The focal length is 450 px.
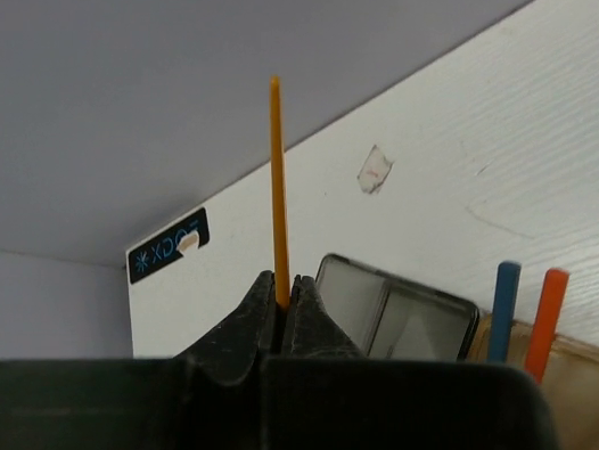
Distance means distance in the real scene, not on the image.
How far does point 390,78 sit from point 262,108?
86 mm

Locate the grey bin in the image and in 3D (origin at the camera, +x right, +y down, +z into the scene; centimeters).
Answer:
(400,317), at (5.9, 5.4, 25.9)

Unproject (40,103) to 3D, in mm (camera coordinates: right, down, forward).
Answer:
(-148, -70, 257)

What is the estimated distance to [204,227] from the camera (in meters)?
0.379

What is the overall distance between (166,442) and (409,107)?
0.921ft

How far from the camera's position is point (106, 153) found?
0.307 m

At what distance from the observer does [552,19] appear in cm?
24.5

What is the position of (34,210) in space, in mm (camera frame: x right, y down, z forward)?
(-205, -11, 347)

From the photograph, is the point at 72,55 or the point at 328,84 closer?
the point at 72,55

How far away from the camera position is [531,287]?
0.222 metres

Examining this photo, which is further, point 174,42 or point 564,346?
point 174,42

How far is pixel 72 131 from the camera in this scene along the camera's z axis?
11.12 inches

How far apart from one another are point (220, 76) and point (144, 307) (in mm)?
233

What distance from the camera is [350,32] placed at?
254mm

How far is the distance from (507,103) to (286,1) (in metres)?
0.133

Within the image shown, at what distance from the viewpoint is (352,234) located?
0.292 m

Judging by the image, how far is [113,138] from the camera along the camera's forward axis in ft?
0.968
